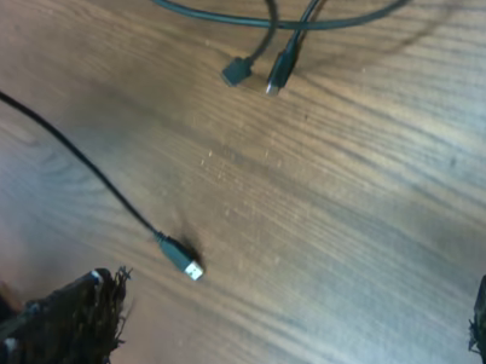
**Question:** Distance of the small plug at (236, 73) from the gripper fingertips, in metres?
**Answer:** Approximately 0.230 metres.

